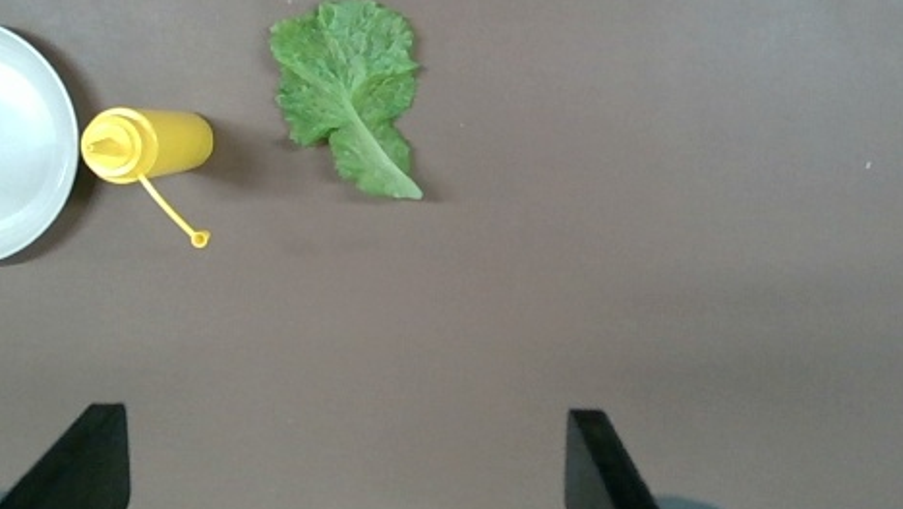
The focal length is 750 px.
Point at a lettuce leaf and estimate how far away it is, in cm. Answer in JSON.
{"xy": [349, 68], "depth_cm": 58.1}
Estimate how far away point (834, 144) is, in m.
0.593
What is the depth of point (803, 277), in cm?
60.0
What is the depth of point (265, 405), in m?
0.619
